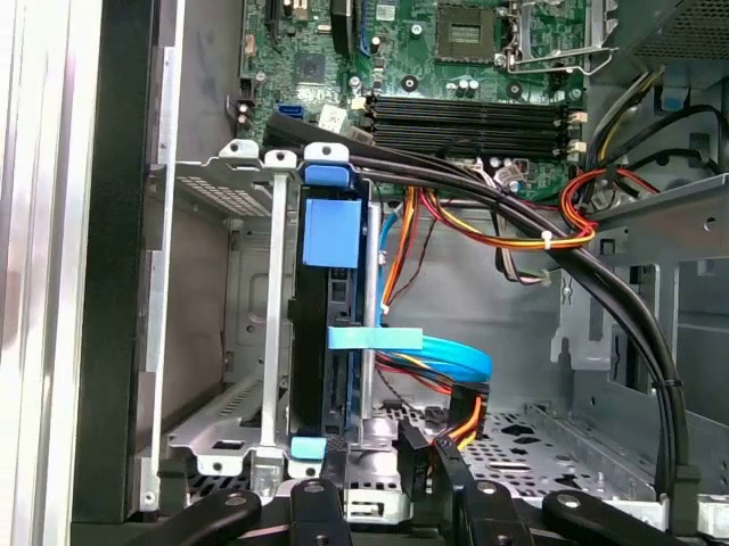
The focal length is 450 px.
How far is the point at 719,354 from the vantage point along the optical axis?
0.229 m

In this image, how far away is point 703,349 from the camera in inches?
9.42

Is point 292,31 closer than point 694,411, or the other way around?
point 694,411

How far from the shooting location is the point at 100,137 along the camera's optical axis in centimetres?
15.8

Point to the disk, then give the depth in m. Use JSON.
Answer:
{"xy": [332, 232], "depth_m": 0.174}

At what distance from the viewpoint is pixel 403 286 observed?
0.331 m

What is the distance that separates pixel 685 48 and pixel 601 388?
220 millimetres

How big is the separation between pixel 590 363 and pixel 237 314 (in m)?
0.237

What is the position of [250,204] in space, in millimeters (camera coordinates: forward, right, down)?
(265, -67, -44)

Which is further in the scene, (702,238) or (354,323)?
(702,238)

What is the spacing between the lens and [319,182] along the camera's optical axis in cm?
17.3

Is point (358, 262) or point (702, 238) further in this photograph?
point (702, 238)

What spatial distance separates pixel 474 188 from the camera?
253 mm

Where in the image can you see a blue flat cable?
(428,347)

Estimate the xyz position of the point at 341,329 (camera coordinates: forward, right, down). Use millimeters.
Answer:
(165, -9, 19)

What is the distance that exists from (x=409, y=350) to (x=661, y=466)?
12.7 cm

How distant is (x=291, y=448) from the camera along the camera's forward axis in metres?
0.173

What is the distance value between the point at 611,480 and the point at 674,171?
0.241m

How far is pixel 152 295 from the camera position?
164 mm
